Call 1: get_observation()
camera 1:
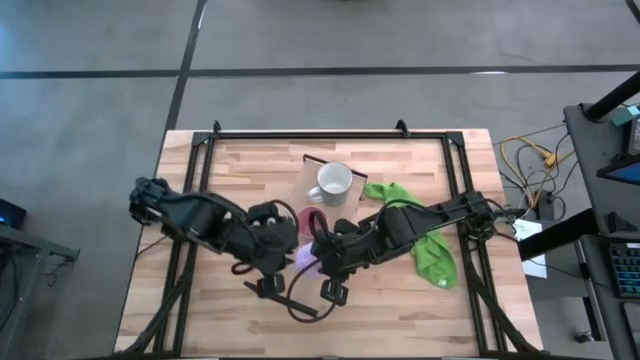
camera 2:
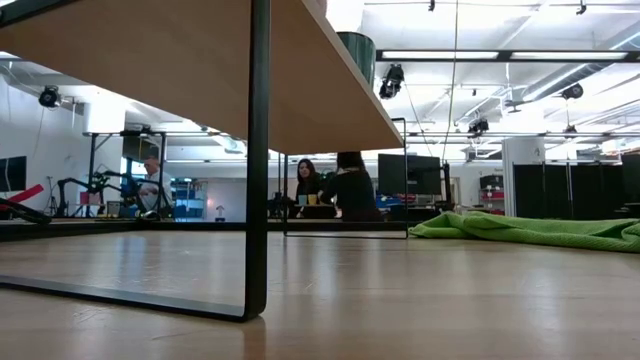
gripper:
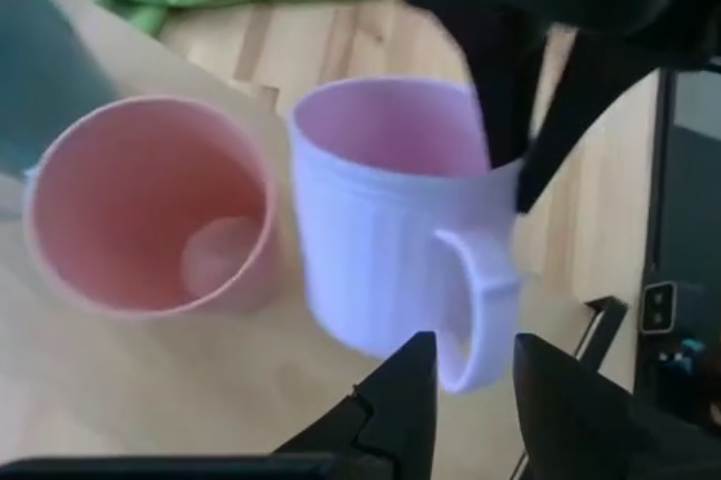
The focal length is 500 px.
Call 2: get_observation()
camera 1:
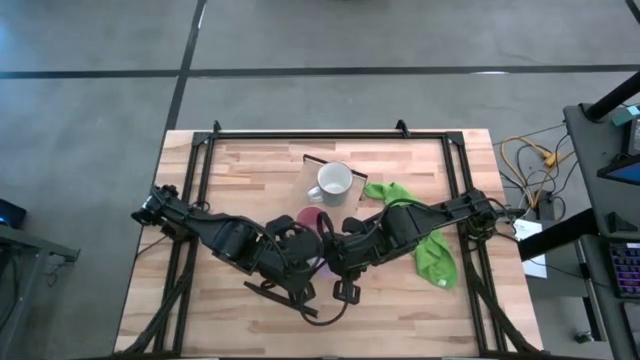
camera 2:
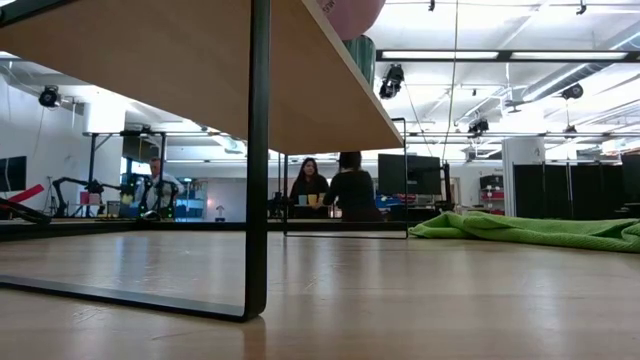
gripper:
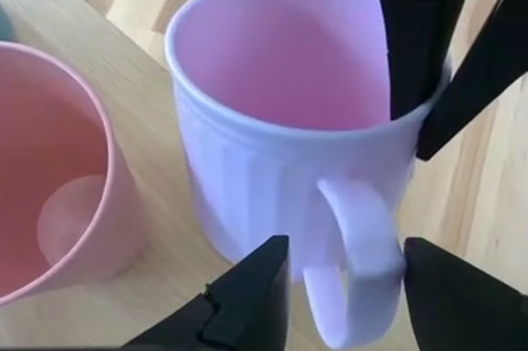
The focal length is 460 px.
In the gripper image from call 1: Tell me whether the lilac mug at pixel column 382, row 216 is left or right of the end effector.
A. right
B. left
B
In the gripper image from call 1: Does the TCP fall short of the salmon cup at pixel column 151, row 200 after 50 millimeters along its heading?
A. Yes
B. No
A
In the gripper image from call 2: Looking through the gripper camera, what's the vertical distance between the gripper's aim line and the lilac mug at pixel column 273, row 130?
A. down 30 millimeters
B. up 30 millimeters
B
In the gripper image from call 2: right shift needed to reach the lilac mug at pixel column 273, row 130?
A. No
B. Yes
A
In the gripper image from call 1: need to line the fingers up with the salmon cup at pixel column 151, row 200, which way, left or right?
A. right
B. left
B
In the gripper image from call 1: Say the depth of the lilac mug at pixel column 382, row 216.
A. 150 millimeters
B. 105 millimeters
A
